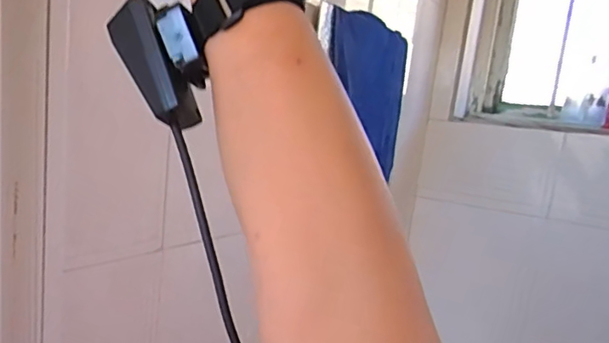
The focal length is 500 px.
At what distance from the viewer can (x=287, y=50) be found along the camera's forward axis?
240 millimetres

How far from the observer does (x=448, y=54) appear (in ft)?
4.074

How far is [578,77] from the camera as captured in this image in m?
1.215

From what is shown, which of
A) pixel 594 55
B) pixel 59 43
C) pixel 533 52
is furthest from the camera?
pixel 533 52

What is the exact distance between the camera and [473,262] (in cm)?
128.4

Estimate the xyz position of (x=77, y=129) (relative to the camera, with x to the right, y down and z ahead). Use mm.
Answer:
(-179, -33, 378)

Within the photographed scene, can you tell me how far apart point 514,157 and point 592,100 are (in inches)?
7.49

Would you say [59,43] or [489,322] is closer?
[59,43]

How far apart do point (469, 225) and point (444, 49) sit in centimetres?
43.4

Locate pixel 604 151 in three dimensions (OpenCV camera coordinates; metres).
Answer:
(1.056, -0.063, 1.916)

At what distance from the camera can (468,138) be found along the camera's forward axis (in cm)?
127.0

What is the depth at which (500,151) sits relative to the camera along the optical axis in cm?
125.0

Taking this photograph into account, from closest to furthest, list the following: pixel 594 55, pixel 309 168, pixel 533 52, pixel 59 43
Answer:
pixel 309 168 → pixel 59 43 → pixel 594 55 → pixel 533 52

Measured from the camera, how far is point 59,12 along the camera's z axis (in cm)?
34.5

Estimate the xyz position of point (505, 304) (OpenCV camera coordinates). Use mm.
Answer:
(476, 322, 1228)

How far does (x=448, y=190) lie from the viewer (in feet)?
4.267

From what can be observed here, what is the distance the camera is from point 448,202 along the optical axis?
1303 millimetres

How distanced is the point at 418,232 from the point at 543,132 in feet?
1.213

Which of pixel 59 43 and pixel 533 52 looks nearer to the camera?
pixel 59 43

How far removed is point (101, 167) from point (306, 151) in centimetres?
26.3

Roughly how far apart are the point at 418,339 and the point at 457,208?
3.750 ft

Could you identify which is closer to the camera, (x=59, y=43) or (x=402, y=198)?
(x=59, y=43)

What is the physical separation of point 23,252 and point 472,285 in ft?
3.738
